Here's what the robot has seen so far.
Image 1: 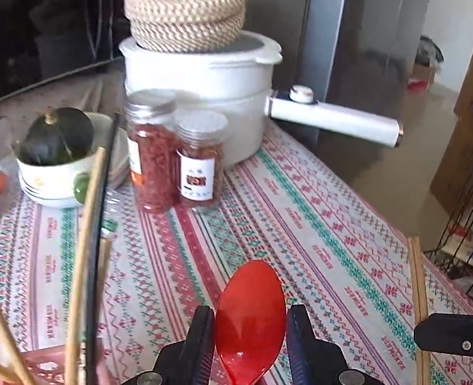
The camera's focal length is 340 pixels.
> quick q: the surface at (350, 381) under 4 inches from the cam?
Yes.
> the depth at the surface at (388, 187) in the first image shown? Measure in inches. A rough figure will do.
~44 inches.
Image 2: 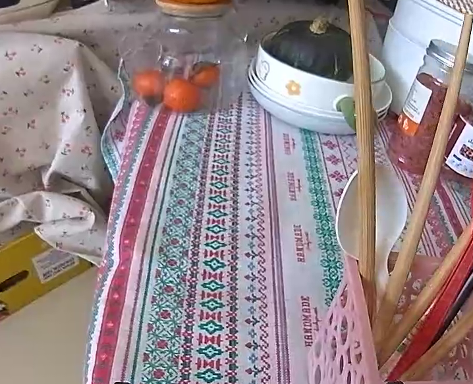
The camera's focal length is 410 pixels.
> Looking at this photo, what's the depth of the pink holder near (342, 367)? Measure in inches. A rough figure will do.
~7 inches.
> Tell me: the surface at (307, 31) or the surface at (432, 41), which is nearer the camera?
The surface at (432, 41).
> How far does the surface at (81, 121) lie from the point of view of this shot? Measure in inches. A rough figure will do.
~20 inches.
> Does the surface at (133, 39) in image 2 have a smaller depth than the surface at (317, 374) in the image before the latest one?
No.
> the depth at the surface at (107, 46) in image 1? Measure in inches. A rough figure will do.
~22 inches.
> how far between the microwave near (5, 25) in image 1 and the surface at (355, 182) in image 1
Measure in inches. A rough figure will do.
~42 inches.
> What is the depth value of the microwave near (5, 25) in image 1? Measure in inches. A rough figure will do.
~15 inches.
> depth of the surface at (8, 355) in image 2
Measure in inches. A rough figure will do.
~20 inches.
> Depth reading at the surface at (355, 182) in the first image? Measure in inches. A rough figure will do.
~43 inches.
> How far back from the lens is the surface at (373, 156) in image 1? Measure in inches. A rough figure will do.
~48 inches.
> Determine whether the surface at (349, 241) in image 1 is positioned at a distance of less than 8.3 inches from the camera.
No.
